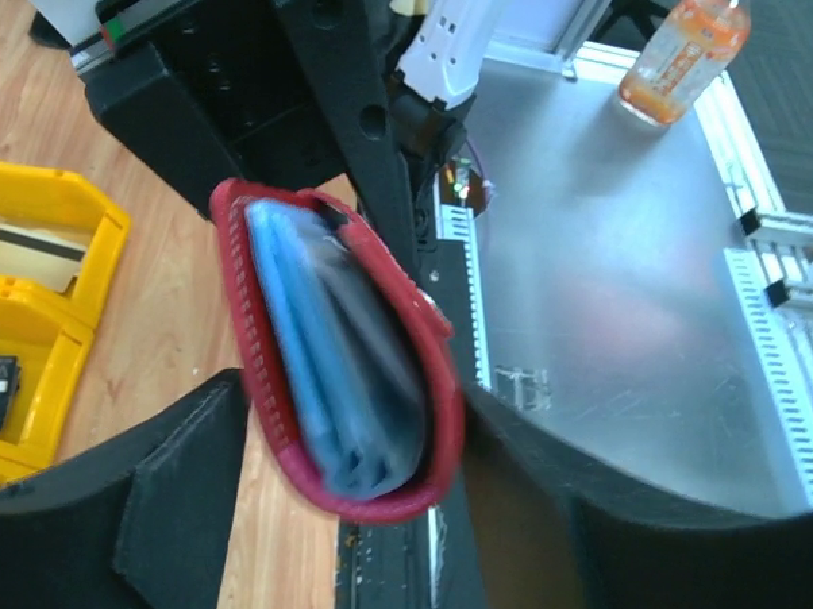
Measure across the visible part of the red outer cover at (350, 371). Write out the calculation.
True span: about 7.6 cm
Opposite edges: (315, 192), (380, 521)
Apparent span = sqrt((380 - 315)^2 + (521 - 192)^2) = 335 px
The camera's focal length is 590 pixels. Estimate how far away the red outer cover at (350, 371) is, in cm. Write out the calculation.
Distance from the camera = focal length * true span / apparent span = 590 * 7.6 / 335 = 13.4 cm
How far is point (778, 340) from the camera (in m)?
0.679
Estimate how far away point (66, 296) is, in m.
0.518
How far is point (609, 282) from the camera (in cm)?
66.8
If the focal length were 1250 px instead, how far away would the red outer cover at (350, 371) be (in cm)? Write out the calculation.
Distance from the camera = focal length * true span / apparent span = 1250 * 7.6 / 335 = 28.4 cm
